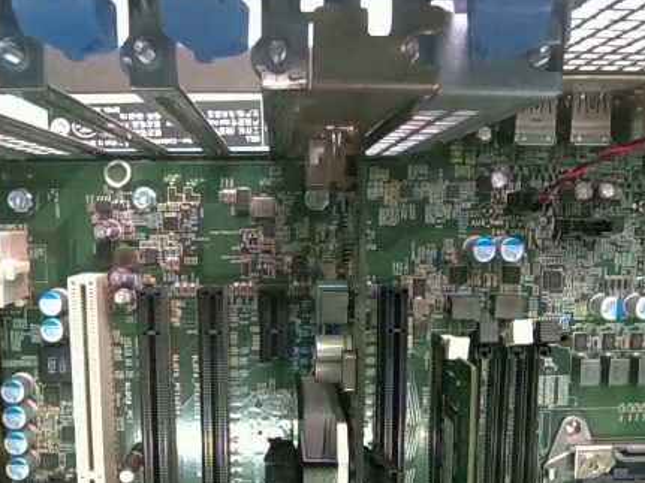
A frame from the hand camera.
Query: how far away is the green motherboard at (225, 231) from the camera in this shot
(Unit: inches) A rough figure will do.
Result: Approx. 8 inches
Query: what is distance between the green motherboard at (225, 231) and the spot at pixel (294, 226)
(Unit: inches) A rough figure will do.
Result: Approx. 1 inch
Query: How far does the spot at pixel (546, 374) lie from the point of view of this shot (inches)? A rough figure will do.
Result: Approx. 8 inches
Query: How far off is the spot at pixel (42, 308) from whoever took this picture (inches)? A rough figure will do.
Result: Approx. 7 inches
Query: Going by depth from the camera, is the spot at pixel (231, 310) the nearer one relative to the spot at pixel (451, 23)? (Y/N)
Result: N
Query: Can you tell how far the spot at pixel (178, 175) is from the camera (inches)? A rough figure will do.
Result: Approx. 8 inches
